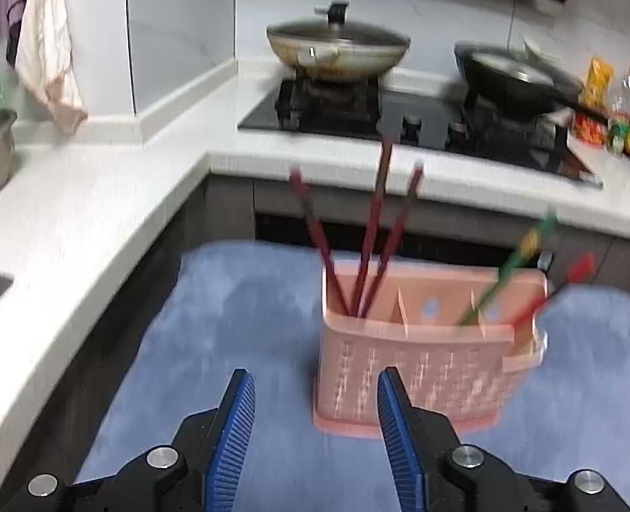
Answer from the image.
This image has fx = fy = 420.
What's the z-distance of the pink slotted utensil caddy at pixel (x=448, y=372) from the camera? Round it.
29 centimeters.
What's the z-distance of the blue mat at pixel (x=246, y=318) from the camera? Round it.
46 centimeters.
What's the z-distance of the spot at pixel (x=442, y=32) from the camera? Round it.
102 centimeters.
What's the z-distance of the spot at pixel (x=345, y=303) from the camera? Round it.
32 centimeters.
